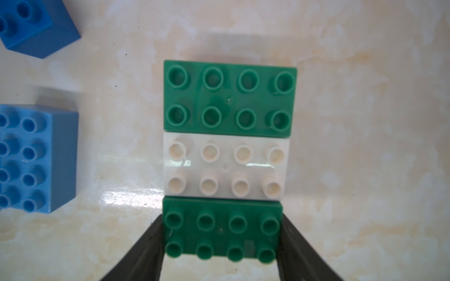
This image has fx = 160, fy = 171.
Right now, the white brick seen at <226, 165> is 4.0 cm from the gripper tips.
